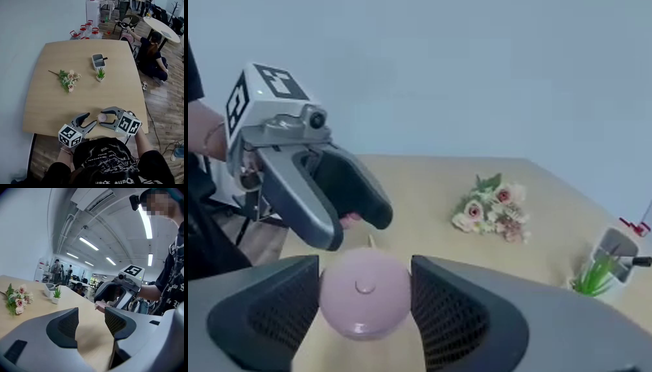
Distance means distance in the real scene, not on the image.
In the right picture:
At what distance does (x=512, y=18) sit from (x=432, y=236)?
1008 millimetres

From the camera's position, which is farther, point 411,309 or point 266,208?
point 266,208

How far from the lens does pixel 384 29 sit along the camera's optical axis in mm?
688

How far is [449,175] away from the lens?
67.2 centimetres

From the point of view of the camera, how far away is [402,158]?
2.425 ft

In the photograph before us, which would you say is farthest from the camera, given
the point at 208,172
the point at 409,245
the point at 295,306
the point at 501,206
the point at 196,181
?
the point at 208,172

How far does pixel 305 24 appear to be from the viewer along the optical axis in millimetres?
611

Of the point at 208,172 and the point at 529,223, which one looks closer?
the point at 529,223

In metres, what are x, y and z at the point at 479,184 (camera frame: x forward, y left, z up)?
(0.519, -0.152, 0.002)

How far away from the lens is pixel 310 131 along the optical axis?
167 millimetres

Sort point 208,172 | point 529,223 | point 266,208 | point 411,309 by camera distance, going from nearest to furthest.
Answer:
1. point 411,309
2. point 266,208
3. point 529,223
4. point 208,172

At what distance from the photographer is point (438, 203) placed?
0.517m

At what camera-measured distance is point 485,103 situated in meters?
0.892

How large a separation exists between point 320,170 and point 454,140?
850mm

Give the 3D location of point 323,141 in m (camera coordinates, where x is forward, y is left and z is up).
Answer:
(0.188, 0.102, 0.047)

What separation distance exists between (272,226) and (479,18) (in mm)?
1783

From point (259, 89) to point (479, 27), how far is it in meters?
0.970

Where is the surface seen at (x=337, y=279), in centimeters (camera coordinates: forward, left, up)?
(10.3, 4.5, -5.6)

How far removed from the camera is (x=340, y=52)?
70.7cm

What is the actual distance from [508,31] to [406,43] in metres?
0.488

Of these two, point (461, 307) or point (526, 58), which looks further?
point (526, 58)

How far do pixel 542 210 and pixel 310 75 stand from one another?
1067 millimetres

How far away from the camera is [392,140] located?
0.930 metres
